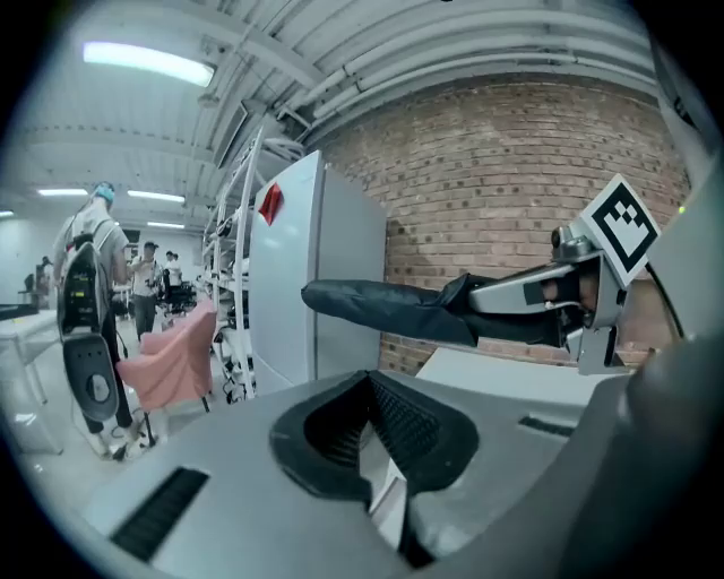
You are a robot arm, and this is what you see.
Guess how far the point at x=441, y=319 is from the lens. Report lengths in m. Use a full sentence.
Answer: The camera sees the point at x=441, y=319 at a depth of 0.179 m.
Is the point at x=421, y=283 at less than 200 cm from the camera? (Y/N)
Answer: Y
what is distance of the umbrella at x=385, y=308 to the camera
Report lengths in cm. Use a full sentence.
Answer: Looking through the camera, the umbrella at x=385, y=308 is about 21.6 cm away.
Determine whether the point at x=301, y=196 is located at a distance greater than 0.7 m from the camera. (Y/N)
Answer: N
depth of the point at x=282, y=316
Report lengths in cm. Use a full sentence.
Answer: The camera is separated from the point at x=282, y=316 by 60.9 cm.
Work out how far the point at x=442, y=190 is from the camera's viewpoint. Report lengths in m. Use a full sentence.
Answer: The estimated depth of the point at x=442, y=190 from the camera is 0.815 m.
